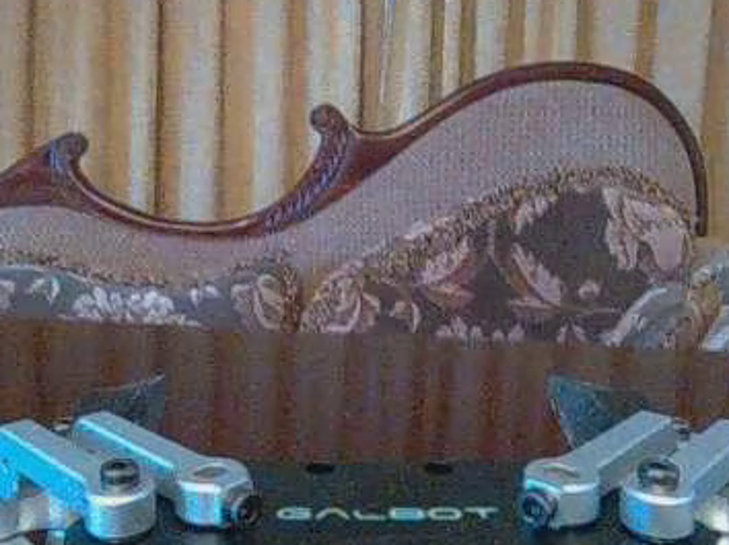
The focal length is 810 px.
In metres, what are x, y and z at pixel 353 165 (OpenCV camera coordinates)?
(-0.026, -0.234, 1.742)

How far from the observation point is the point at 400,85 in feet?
7.164

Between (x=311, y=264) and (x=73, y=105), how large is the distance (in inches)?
39.07

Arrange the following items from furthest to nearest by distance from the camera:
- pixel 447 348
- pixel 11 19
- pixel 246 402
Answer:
pixel 11 19
pixel 447 348
pixel 246 402

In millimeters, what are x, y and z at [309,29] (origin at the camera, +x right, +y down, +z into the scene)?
(-150, -669, 2167)

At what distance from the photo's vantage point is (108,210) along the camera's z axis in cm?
174.1

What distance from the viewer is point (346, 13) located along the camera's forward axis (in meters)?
2.142

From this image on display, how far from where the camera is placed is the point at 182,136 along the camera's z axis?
2.234 m

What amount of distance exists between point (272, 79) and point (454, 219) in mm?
921

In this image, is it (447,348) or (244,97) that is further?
(244,97)

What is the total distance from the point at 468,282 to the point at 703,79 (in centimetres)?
119.1

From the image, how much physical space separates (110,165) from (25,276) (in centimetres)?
81.4

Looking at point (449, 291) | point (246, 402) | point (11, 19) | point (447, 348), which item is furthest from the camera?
point (11, 19)

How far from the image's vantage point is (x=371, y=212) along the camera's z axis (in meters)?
1.700

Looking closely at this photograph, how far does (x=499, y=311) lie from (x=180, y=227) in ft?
2.394

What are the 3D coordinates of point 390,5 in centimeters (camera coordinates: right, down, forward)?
(7.0, -72.9, 214.8)

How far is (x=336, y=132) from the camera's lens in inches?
68.02

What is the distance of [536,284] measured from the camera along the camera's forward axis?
1.464 m

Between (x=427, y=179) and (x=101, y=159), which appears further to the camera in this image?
(x=101, y=159)

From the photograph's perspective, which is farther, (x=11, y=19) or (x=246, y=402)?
(x=11, y=19)

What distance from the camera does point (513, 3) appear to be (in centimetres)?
219.9

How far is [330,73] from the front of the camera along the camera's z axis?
2.172 meters

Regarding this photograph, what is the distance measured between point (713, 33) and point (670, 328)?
143.0 cm
